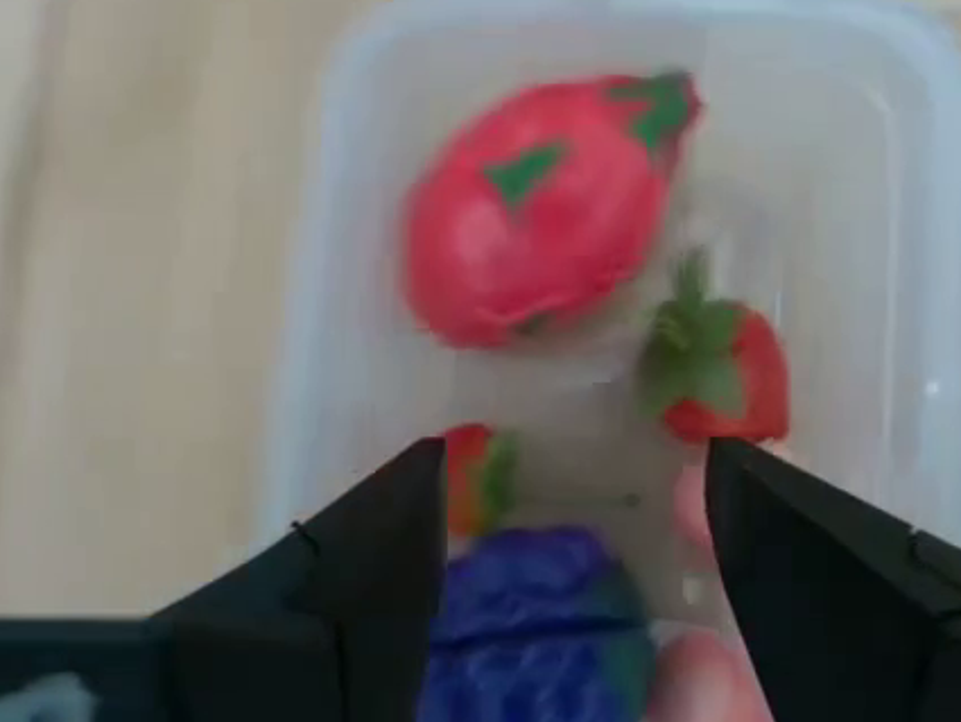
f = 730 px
Question: Is the strawberry at pixel (717, 372) at a distance of less than 1 inch from the tips of the gripper fingers? Return a boolean.
Answer: false

